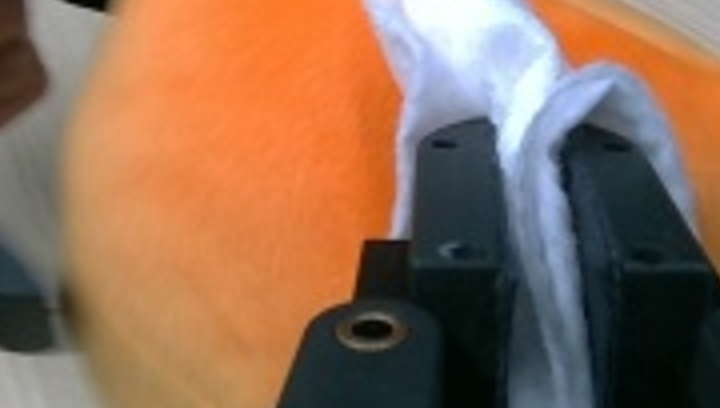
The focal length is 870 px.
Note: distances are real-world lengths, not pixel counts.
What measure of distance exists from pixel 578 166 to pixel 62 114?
0.280 metres

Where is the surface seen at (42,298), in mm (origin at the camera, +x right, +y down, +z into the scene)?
(-43, 13, 126)

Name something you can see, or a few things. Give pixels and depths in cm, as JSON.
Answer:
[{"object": "orange plush pouch", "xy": [250, 190], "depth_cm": 11.2}]

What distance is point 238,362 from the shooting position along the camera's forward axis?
10.9 cm

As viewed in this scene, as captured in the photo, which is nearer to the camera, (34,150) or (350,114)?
(350,114)

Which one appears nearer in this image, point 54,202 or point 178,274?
point 178,274

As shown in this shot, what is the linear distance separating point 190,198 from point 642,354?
6.2 cm

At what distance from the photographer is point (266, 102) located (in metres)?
0.117

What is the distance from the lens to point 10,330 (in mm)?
129

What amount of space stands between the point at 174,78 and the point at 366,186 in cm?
3.5

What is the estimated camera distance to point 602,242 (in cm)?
7.9

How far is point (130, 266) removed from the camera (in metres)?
0.115

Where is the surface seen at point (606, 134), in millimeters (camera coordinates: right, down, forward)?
(28, -8, 96)

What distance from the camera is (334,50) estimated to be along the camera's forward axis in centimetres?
12.3

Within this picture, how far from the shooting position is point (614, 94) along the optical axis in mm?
96

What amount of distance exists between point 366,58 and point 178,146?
0.092 feet

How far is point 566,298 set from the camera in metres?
0.085

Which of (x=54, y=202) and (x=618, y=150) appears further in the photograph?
(x=54, y=202)
